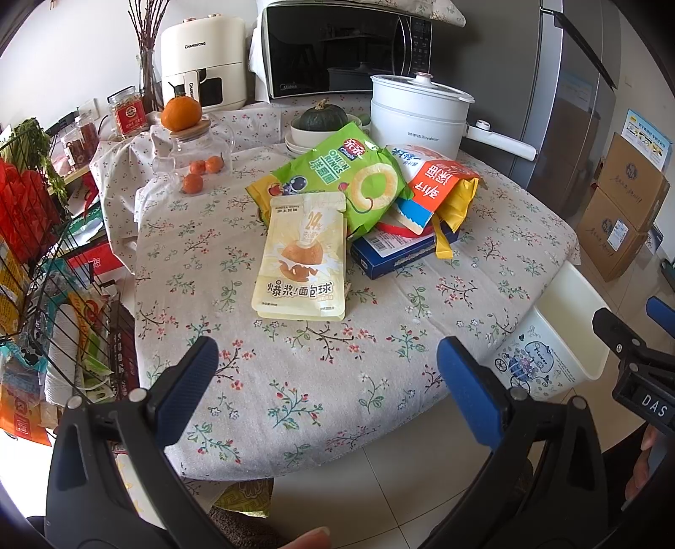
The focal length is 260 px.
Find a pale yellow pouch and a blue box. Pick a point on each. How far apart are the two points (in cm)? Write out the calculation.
Pale yellow pouch: pixel (301, 277), depth ≈ 27.1 cm
Blue box: pixel (378, 252), depth ≈ 29.5 cm
Gap across the image ≈ 9.1 cm
Depth gap = 29.5 - 27.1 = 2.4 cm
Total distance = sqrt(gap across the image^2 + depth gap^2) = sqrt(9.1^2 + 2.4^2) = 9.4 cm
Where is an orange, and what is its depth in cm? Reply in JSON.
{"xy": [181, 113], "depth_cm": 34.7}
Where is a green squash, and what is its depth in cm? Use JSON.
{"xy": [327, 117], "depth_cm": 44.6}
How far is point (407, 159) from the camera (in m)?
0.31
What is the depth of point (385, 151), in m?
0.30
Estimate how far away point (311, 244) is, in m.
0.28
